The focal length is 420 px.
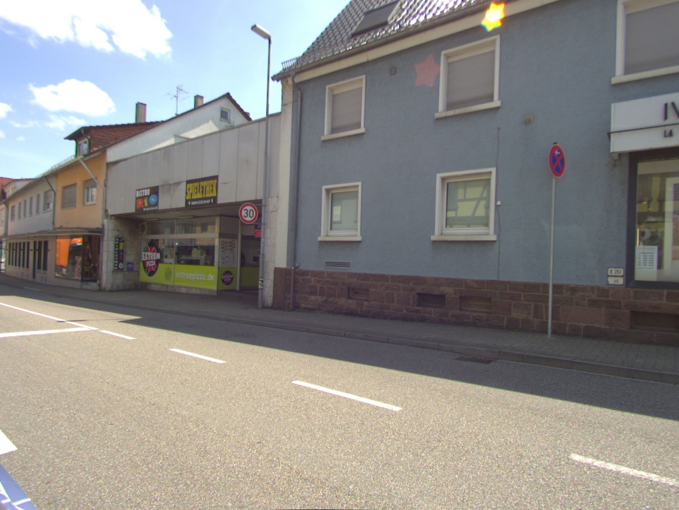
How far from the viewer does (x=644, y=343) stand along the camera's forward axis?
23.7 ft

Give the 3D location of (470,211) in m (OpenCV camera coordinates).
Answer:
(2.87, -0.91, 9.41)

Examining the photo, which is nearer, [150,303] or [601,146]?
[601,146]

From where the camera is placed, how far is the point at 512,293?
28.0 feet

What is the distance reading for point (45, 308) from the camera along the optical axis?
13.5 metres

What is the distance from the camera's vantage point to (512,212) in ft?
28.3

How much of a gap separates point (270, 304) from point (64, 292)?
1444 cm

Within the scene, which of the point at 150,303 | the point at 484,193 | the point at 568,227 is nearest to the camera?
the point at 568,227

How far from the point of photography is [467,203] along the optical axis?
944 centimetres

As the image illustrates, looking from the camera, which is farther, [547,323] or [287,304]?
[287,304]

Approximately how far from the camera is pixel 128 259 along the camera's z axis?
20.7 meters

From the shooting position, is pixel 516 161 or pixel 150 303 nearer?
pixel 516 161

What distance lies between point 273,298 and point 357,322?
373 centimetres

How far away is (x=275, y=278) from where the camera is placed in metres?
12.5

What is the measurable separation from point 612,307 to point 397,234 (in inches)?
176

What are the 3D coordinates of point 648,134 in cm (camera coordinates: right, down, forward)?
(489, -185, 691)

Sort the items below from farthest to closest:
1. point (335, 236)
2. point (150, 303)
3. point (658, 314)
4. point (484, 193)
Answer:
point (150, 303) > point (335, 236) > point (484, 193) > point (658, 314)

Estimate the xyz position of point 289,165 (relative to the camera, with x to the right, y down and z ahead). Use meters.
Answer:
(-1.48, -2.55, 12.43)

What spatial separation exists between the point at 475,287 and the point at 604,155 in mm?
3301

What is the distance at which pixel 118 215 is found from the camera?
1956cm

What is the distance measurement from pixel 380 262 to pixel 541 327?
378 centimetres

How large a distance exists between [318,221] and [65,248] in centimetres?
2063

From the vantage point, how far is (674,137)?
6.71 meters
